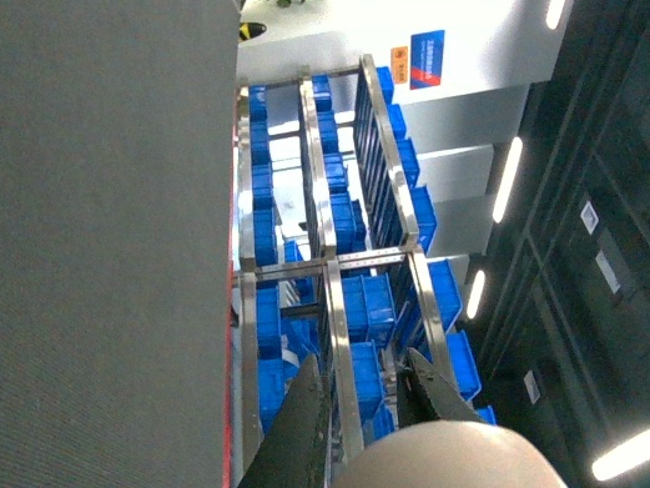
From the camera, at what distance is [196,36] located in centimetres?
80.1

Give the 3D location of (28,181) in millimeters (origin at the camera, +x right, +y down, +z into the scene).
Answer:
(-182, -38, 300)

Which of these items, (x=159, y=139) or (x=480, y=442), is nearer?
(x=480, y=442)

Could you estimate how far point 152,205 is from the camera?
0.51 metres

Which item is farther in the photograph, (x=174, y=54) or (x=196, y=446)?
(x=174, y=54)

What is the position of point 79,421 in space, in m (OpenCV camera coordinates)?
(-0.162, 0.117, 0.320)

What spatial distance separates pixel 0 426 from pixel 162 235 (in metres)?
0.30

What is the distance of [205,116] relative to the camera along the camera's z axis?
0.80 meters

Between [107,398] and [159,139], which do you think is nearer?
[107,398]

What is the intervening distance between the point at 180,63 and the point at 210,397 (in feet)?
1.50

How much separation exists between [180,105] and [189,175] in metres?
0.10

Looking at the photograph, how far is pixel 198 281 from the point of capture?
25.50 inches

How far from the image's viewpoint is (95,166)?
15.55 inches

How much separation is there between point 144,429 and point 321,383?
1.247ft

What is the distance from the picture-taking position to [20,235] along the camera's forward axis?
28.6 cm

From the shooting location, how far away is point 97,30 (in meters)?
0.43

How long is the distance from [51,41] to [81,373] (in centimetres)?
23.5

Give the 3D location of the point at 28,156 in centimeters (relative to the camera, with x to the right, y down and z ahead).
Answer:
(-18.4, -5.4, 30.4)

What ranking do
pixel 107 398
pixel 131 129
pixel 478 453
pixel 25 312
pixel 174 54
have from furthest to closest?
pixel 174 54
pixel 131 129
pixel 107 398
pixel 25 312
pixel 478 453

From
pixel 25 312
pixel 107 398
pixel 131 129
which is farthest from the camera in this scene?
pixel 131 129

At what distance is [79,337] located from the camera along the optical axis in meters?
0.34

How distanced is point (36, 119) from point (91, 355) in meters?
0.16

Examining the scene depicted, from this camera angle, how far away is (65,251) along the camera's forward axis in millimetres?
331
